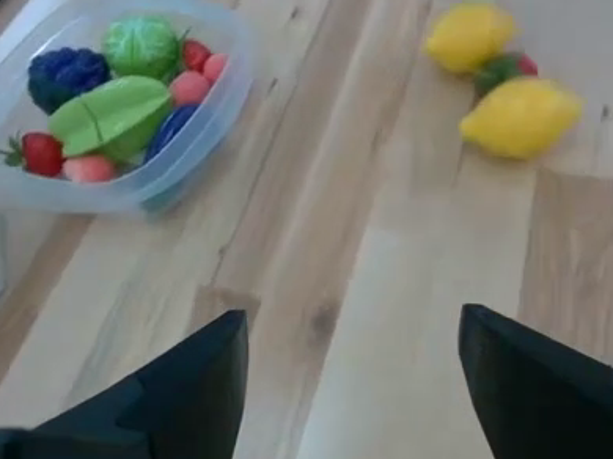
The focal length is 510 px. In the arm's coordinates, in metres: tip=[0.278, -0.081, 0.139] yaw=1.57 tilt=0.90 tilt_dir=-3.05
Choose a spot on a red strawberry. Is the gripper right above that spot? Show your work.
Red strawberry: at (195, 49)
Where the gripper would land: (363, 449)
Error right in the image ≈ -0.097 m
Error up in the image ≈ 0.250 m
Image right, in the arm's axes = (cos(yaw), sin(yaw)) = (cos(1.57), sin(1.57)) = (0.001, 1.000)
Image up, in the arm's axes = (-sin(yaw), cos(yaw)) = (-1.000, 0.001)
Move = error right × image right + error up × image up = -0.097 × (0.001, 1.000) + 0.250 × (-1.000, 0.001) = (-0.250, -0.097) m
Target = tip + move = (0.278, -0.081) + (-0.250, -0.097) = (0.028, -0.178) m
Length of the move = √((-0.250)² + (-0.097)²) = 0.268 m
Lined up (within 0.02 m)? 0.268 ≥ 0.02, so no
